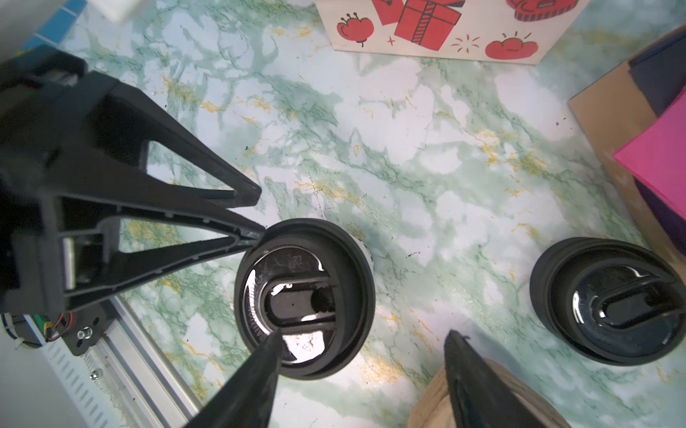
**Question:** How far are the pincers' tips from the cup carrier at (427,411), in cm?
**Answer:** The gap between the jaw tips and the cup carrier at (427,411) is about 12.6cm.

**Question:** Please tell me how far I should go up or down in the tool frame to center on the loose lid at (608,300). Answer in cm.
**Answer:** The TCP, moving up or down in the tool frame to center on the loose lid at (608,300), needs to go 4.8cm down.

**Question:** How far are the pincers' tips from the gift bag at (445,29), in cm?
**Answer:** The gap between the jaw tips and the gift bag at (445,29) is about 24.1cm.

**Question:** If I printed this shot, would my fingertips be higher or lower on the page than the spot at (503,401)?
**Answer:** In the shot, the fingertips appear higher than the spot at (503,401).

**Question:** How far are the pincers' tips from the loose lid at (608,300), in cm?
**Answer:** The gap between the jaw tips and the loose lid at (608,300) is about 19.7cm.

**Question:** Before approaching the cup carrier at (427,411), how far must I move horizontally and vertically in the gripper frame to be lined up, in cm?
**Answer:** The alignment correction needed for the cup carrier at (427,411) in the gripper's own frame is 4.8cm to the right and 11.3cm down.

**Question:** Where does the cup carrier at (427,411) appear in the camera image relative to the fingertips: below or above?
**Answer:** In the camera image, the cup carrier at (427,411) is below the fingertips.

